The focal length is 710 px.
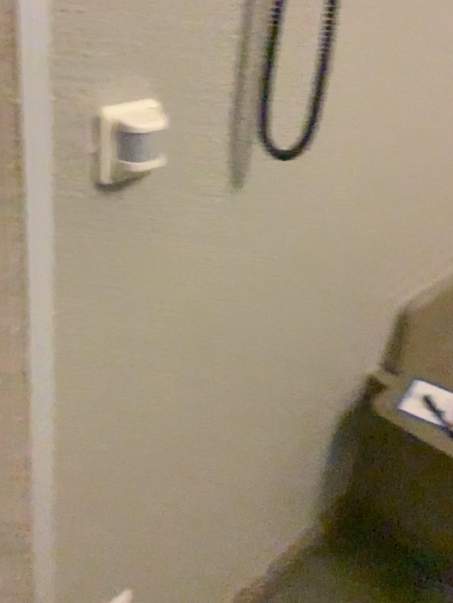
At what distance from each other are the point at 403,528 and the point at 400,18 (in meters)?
1.22

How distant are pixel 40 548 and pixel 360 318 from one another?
806 millimetres

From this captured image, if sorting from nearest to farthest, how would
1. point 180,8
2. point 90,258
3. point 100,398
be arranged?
1. point 180,8
2. point 90,258
3. point 100,398

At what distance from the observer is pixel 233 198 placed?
95 cm

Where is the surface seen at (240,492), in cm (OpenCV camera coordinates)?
(3, 36, 137)

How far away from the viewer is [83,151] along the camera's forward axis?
72 centimetres

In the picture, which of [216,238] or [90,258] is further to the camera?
[216,238]

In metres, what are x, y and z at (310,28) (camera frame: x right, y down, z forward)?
(0.11, -0.36, 0.92)

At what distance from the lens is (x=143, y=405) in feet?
3.27

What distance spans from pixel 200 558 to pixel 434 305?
827mm

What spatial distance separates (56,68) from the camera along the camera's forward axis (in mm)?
651

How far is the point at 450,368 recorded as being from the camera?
168 cm

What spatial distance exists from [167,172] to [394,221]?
2.28 feet

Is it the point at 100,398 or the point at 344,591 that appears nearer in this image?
the point at 100,398

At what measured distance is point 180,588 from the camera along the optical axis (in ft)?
4.43

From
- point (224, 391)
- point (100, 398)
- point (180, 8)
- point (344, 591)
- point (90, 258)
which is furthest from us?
point (344, 591)

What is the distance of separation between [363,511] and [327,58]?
1.24 metres

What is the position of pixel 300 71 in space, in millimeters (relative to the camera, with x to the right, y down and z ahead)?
(101, -312, 951)

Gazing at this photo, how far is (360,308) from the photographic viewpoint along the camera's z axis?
145cm

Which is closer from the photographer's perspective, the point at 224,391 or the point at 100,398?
the point at 100,398

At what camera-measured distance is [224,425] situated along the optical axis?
1.20 meters

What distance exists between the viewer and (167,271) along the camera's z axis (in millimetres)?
908

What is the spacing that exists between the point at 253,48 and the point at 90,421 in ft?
1.68
